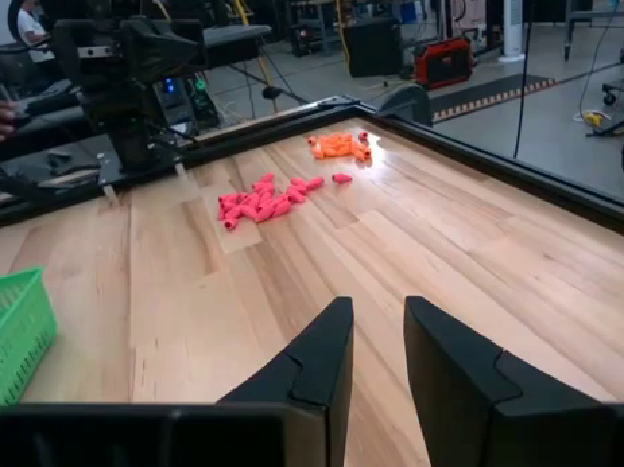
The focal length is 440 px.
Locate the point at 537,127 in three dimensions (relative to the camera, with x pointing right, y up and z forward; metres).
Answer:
(1.444, 0.682, 2.710)

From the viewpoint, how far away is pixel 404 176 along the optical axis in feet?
1.688

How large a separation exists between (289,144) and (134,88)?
235 millimetres

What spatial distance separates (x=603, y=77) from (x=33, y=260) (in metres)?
3.887

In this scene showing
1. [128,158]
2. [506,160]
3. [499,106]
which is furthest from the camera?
[499,106]

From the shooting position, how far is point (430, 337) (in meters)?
0.086

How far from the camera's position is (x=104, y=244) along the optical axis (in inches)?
20.75

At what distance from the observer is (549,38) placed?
4.424 metres

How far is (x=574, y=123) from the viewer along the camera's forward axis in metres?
2.641

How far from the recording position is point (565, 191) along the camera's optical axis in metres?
0.383

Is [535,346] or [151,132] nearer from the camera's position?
[535,346]

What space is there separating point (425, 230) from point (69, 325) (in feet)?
1.076

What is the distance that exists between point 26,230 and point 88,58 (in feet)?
0.894

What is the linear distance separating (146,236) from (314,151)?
0.850ft

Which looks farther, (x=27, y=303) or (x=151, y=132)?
(x=151, y=132)

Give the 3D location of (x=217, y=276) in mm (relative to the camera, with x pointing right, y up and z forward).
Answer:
(-86, -40, 412)

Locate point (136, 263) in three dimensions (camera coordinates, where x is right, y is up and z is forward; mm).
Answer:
(-183, -31, 470)

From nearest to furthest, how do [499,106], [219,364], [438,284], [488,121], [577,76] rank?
[219,364], [438,284], [488,121], [499,106], [577,76]

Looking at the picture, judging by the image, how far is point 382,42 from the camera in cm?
365.2

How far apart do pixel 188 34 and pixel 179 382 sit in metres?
0.441

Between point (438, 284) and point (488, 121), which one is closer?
point (438, 284)

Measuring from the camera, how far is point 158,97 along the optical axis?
0.689 m

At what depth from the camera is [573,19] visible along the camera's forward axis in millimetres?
3914
